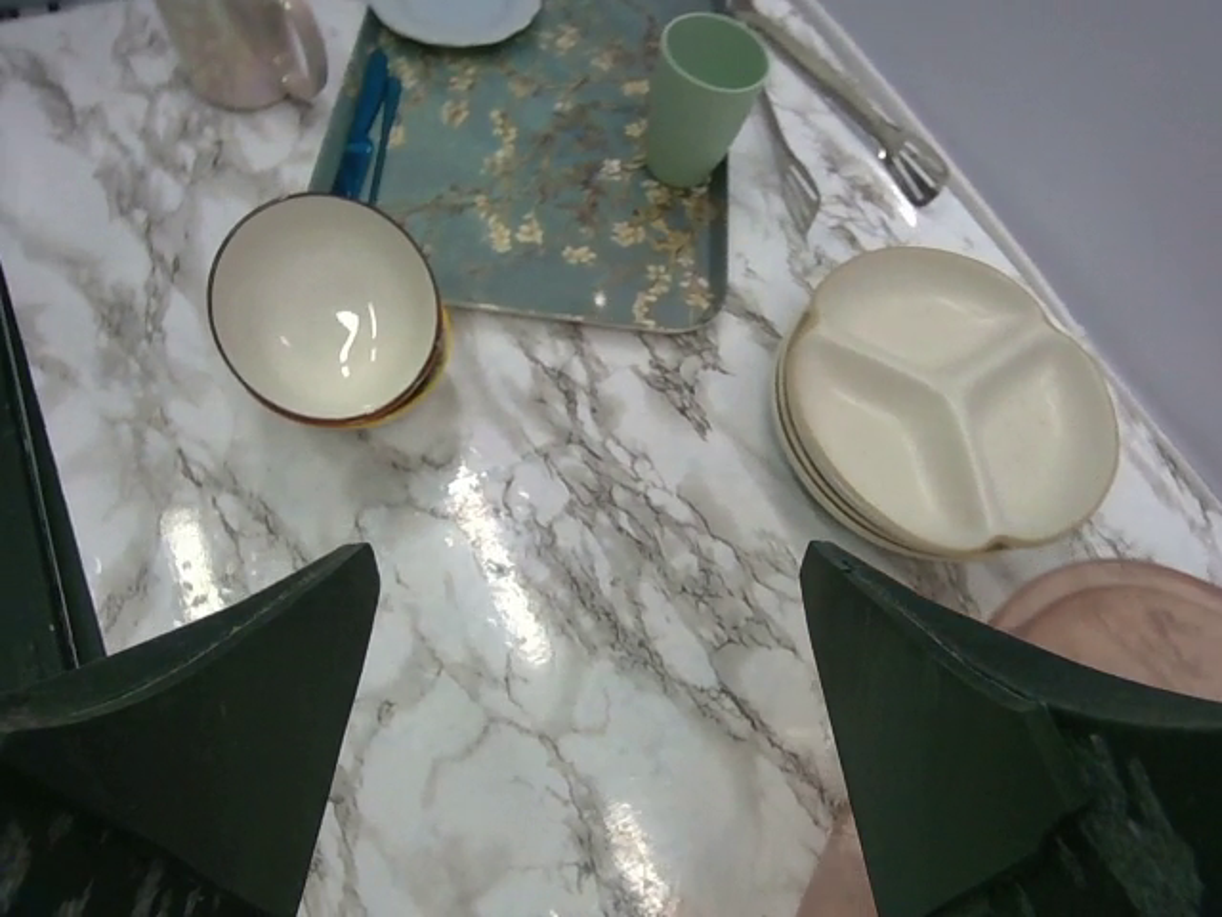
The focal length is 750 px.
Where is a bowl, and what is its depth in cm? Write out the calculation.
Location: (325, 304)
Opposite edges: (271, 203), (377, 415)
Apparent size = √((377 − 271)² + (415 − 203)²) = 237 px
Actual size ≈ 11.4 cm
Depth = focal length × actual size ÷ apparent size = 750 × 11.4 ÷ 237 = 36.1 cm
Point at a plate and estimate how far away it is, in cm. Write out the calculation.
Location: (957, 419)
Opposite edges: (824, 283), (1070, 529)
Apparent size = √((1070 − 824)² + (529 − 283)²) = 348 px
Actual size ≈ 20.7 cm
Depth = focal length × actual size ÷ apparent size = 750 × 20.7 ÷ 348 = 44.6 cm
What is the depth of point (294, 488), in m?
0.460
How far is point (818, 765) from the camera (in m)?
0.433
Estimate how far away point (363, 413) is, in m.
0.397
